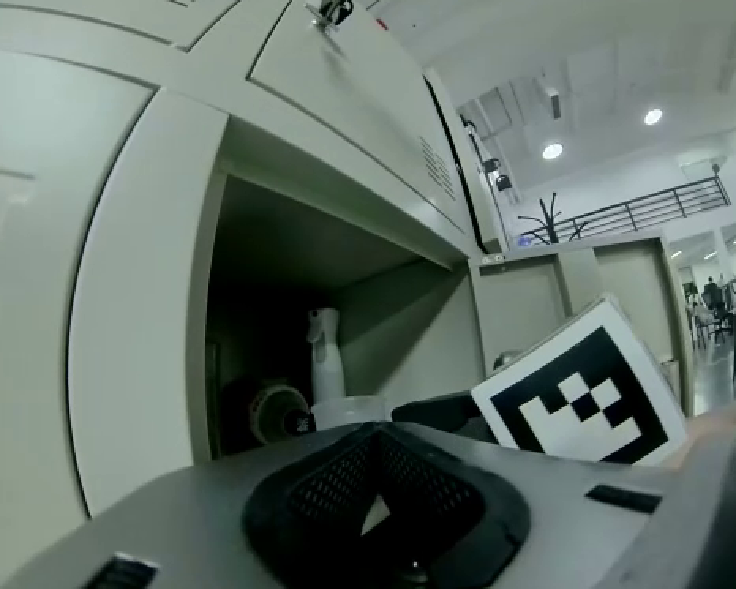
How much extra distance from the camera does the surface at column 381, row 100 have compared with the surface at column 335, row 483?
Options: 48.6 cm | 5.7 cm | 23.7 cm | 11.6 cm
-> 11.6 cm
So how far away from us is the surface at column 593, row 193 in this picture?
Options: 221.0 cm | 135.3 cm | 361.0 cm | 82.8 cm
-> 361.0 cm
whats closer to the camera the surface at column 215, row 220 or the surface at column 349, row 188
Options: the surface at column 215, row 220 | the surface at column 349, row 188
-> the surface at column 215, row 220
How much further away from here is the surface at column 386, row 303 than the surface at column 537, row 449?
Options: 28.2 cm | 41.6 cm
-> 28.2 cm
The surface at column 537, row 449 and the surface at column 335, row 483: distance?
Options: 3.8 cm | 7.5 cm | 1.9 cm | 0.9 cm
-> 7.5 cm
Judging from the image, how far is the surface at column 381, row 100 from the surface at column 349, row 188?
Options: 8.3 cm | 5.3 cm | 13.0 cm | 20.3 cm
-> 13.0 cm
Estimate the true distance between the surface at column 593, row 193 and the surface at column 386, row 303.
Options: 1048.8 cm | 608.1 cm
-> 608.1 cm
